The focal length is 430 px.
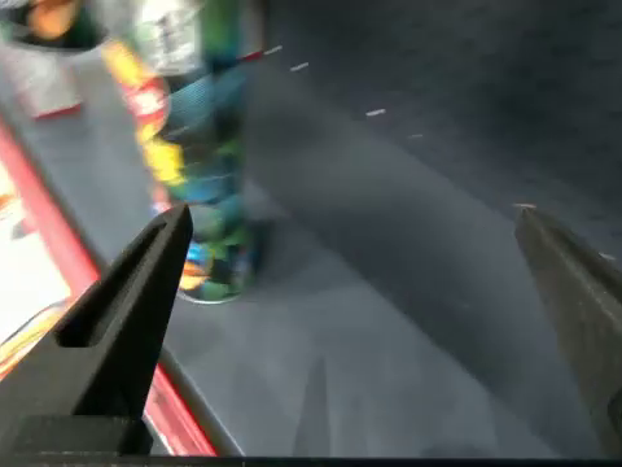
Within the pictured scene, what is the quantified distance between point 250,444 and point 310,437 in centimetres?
3.4

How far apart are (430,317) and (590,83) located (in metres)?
0.187

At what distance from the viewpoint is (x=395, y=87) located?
1.298ft

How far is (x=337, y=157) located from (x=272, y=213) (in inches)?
3.85

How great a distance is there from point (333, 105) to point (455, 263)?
0.234 metres

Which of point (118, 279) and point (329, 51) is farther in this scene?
point (329, 51)

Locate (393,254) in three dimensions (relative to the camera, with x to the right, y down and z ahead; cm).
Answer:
(6.7, 1.8, 34.5)

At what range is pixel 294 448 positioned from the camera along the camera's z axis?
0.244m

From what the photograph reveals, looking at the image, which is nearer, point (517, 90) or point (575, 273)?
point (575, 273)

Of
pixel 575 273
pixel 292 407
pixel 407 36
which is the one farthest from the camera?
pixel 407 36

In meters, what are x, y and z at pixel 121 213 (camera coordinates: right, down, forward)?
(-0.158, -0.017, 0.362)

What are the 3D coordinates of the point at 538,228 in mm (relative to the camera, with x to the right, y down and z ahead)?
(60, -1, 110)

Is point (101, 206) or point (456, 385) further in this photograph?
point (101, 206)

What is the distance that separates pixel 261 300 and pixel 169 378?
0.079m

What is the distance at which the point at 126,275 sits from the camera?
97mm

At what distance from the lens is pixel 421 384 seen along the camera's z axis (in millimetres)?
272

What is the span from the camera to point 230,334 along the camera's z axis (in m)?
0.290

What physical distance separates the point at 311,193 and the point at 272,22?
0.812 ft

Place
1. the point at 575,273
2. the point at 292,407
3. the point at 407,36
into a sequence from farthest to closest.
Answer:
1. the point at 407,36
2. the point at 292,407
3. the point at 575,273

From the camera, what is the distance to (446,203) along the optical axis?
38.4cm

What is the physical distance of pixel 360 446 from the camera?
9.64 inches

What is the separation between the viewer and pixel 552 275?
0.104 meters

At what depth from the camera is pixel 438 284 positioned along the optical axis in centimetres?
32.6
